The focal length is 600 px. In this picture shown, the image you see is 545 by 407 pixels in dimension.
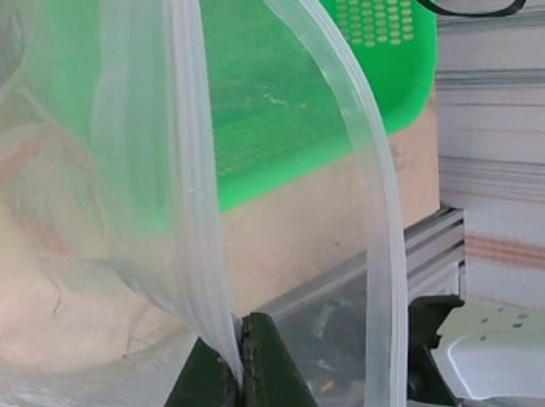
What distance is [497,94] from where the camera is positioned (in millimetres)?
768

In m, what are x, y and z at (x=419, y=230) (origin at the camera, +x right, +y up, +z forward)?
(0.178, -0.031, 0.761)

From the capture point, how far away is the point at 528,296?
0.816 metres

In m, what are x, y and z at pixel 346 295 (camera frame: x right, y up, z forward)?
(0.075, -0.093, 0.644)

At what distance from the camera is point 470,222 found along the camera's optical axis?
0.840 meters

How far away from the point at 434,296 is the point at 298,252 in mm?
130

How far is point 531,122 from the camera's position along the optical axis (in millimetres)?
750

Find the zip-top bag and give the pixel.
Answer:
(50, 0)

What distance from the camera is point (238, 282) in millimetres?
531

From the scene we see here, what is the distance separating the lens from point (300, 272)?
0.592 meters

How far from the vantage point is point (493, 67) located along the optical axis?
76.1 cm

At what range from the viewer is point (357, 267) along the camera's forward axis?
2.186ft
